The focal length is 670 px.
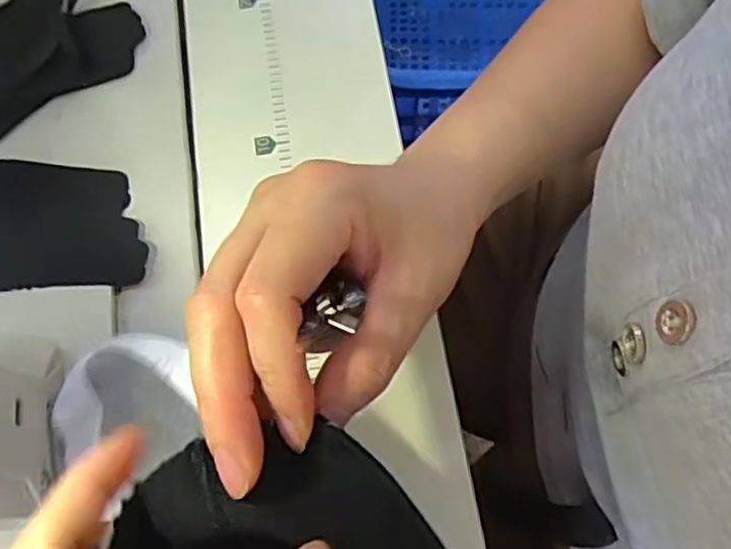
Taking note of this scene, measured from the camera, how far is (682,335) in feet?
0.596

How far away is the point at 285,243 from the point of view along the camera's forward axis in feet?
0.652

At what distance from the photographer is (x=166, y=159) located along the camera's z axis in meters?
0.358

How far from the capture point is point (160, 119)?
363 mm

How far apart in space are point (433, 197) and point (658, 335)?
0.302 ft

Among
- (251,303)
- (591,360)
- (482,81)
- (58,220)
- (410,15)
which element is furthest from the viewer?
(410,15)

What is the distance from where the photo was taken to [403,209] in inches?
8.97

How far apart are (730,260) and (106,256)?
273 millimetres

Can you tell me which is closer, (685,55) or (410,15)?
(685,55)

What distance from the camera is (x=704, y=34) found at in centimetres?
20.9

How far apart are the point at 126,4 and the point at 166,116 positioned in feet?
0.262

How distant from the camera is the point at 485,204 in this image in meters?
0.268

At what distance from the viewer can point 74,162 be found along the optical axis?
0.350m

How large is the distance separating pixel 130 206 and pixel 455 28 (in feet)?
2.297

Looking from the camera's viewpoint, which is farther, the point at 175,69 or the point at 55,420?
the point at 175,69

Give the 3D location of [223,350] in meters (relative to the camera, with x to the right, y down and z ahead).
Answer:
(-0.040, 0.021, 0.194)

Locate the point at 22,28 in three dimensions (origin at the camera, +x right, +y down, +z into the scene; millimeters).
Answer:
(-186, -134, 354)

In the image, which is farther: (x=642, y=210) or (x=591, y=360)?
(x=591, y=360)

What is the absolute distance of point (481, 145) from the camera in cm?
26.6

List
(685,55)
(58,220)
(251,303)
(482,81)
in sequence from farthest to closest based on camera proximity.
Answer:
1. (58,220)
2. (482,81)
3. (685,55)
4. (251,303)

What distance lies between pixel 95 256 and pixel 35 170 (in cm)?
6.2

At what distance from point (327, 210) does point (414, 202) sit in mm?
41

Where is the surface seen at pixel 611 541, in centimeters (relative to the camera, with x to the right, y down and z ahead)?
(12.6, 13.4, 35.0)
